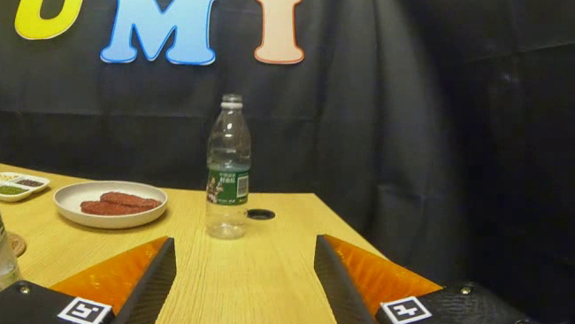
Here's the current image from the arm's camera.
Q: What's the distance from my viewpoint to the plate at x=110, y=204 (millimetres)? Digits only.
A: 413
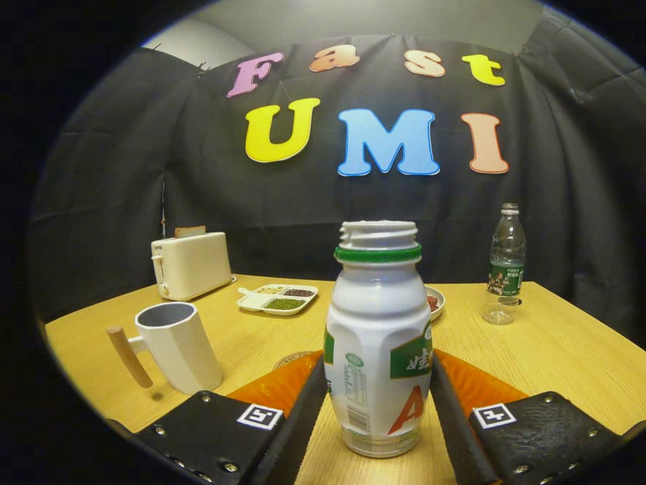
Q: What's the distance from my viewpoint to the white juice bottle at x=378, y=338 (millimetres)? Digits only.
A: 90
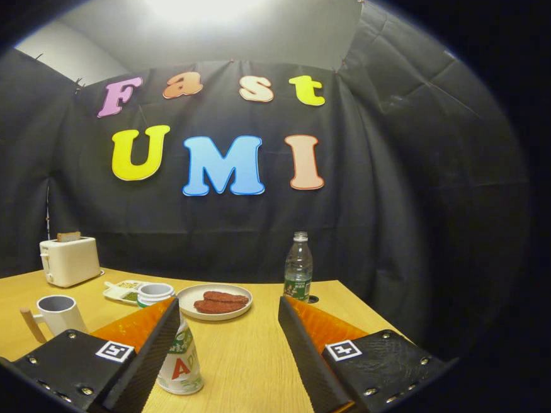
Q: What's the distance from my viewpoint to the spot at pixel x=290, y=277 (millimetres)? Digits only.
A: 423
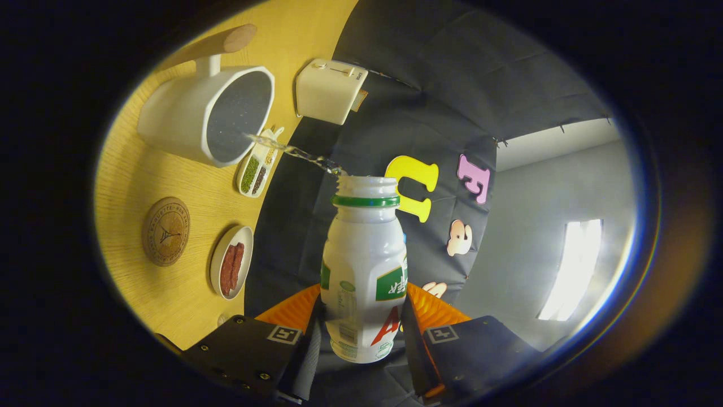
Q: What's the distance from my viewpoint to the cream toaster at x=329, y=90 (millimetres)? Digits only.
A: 368
